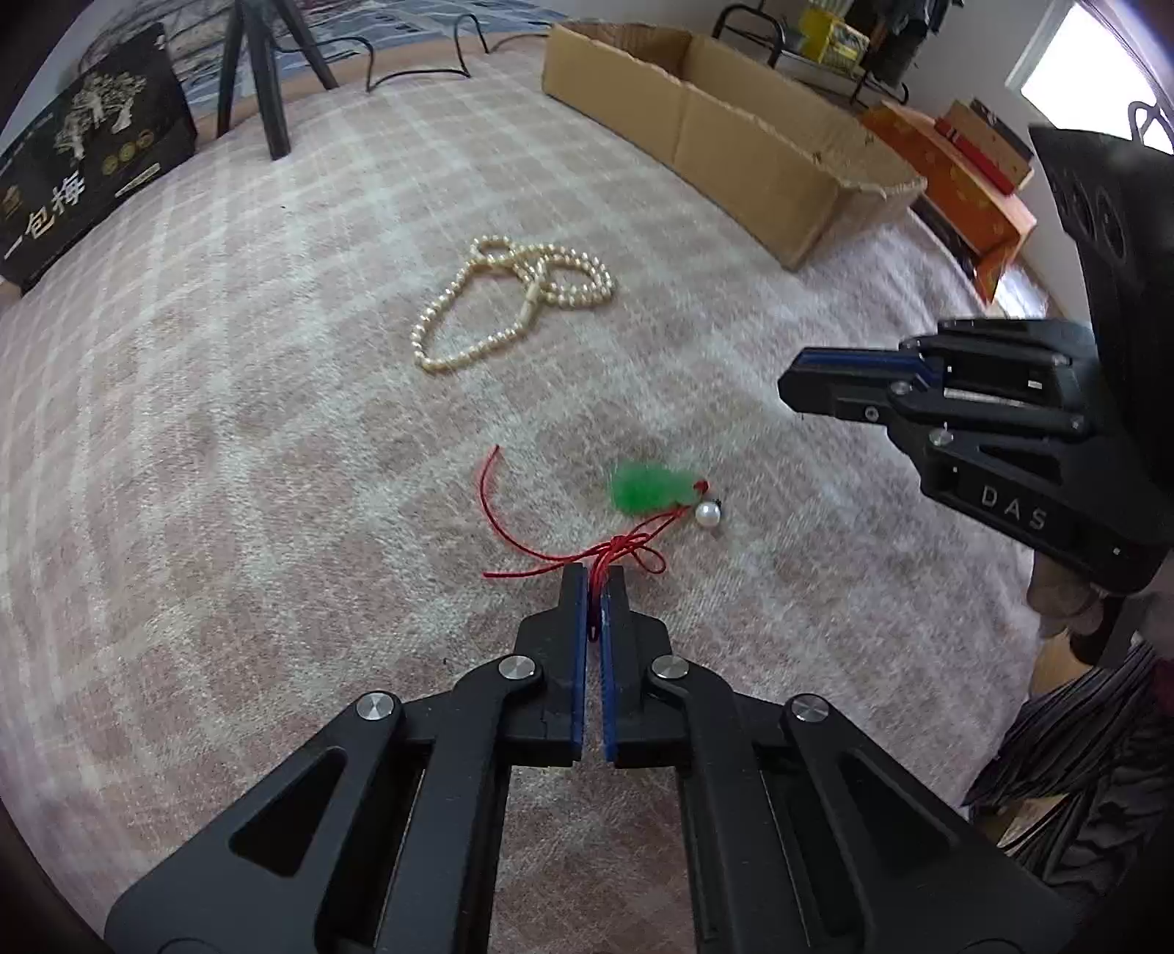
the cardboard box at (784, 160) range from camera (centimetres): 16.8
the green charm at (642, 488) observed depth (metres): 0.147
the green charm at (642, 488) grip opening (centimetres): 1.6
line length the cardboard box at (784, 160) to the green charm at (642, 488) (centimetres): 17.5
